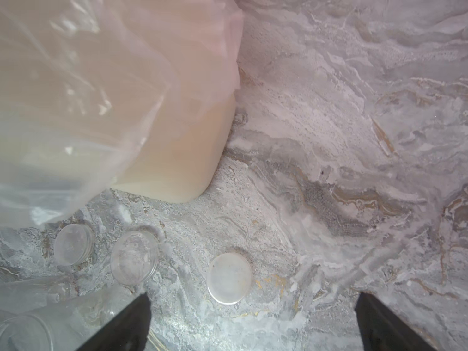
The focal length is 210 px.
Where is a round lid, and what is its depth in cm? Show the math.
Location: (229, 273)
Edges: (206, 278), (251, 278)
Apparent span = 251 - 206 = 45 px
Physical span ≈ 5.8 cm
Depth = focal length · physical span / apparent span = 210 · 5.8 / 45 = 27.1 cm
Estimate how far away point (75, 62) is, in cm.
7.7
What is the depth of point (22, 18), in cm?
6.5
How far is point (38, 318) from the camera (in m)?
0.298
